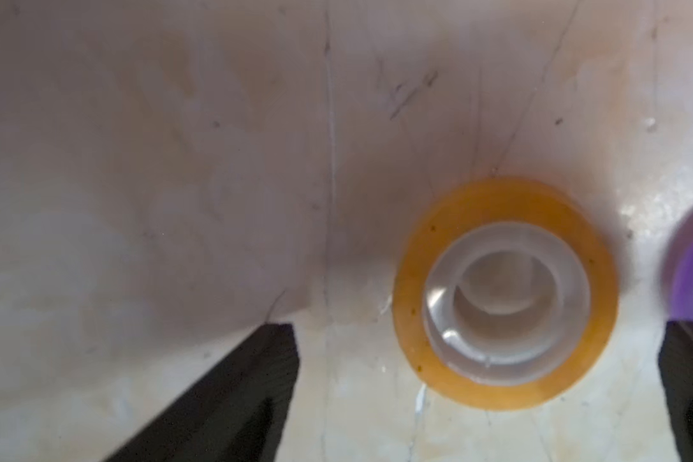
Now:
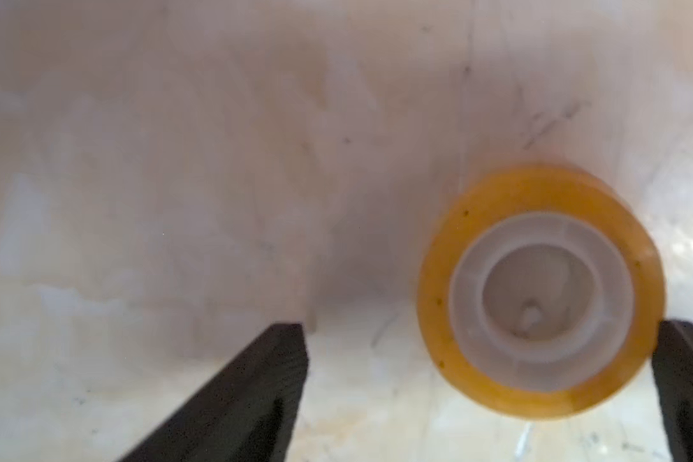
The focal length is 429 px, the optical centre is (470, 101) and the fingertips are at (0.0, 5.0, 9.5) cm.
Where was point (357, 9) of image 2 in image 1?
out of view
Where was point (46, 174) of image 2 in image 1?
out of view
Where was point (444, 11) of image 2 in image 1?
out of view
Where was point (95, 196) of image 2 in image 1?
out of view
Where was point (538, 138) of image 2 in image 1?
[402, 107]
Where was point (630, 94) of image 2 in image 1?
[484, 59]
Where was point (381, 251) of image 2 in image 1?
[263, 227]
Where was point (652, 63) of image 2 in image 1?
[501, 28]
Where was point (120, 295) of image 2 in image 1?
[2, 298]
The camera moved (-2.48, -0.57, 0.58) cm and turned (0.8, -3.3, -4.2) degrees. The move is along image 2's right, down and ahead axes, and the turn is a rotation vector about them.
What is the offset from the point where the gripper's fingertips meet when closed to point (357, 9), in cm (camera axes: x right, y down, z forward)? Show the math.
Same point in image 1: out of view, so can't triangulate
Depth by eye ≈ 9.0 cm
Right of the camera = (x - centre x) · depth / focal length = (357 - 470) · 9.0 / 429 = -2.4 cm
Down from the camera = (y - centre y) · depth / focal length = (9 - 101) · 9.0 / 429 = -1.9 cm
From the fingertips = (right, down, depth) - fingertips = (-2.4, -1.9, 9.0) - (0.0, 5.0, 9.5) = (-2.4, -6.9, -0.5) cm
Between the fingers? no
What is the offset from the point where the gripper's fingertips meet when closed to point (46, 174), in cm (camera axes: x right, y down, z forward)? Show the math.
Same point in image 1: out of view, so can't triangulate
Depth by eye ≈ 9.7 cm
Right of the camera = (x - centre x) · depth / focal length = (46 - 470) · 9.7 / 429 = -9.6 cm
Down from the camera = (y - centre y) · depth / focal length = (174 - 101) · 9.7 / 429 = 1.7 cm
From the fingertips = (right, down, depth) - fingertips = (-9.6, 1.7, 9.7) - (0.0, 5.0, 9.5) = (-9.6, -3.3, 0.2) cm
Between the fingers? no
